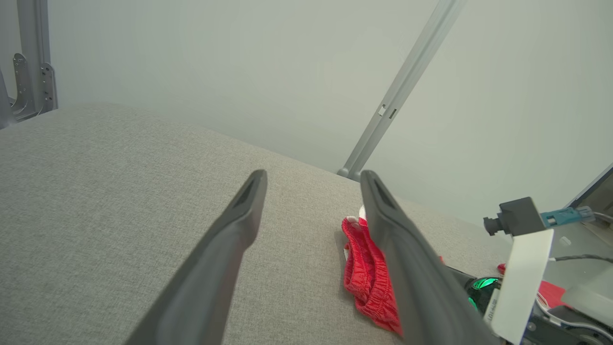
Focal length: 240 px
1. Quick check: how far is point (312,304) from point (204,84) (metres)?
Approximately 0.67 m
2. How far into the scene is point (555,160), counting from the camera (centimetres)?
Approximately 90 cm
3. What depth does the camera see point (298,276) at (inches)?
Approximately 10 in
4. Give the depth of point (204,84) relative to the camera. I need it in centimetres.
Approximately 70 cm
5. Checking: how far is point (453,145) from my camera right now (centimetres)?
Approximately 84 cm
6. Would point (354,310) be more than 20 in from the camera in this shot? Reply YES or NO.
NO
